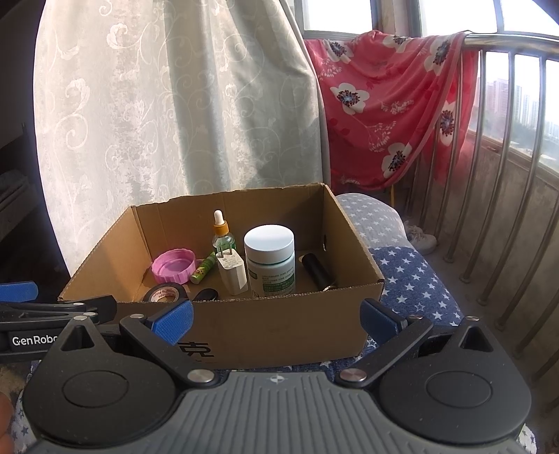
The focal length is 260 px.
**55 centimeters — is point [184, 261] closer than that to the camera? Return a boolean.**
True

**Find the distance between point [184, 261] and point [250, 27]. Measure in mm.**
Roughly 955 millimeters.

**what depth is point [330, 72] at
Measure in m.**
Roughly 1.235 meters.

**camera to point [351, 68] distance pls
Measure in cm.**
Roughly 120.3 centimeters.

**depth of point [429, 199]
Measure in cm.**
Roughly 116.6 centimeters.

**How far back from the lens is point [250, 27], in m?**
Roughly 0.781 meters.

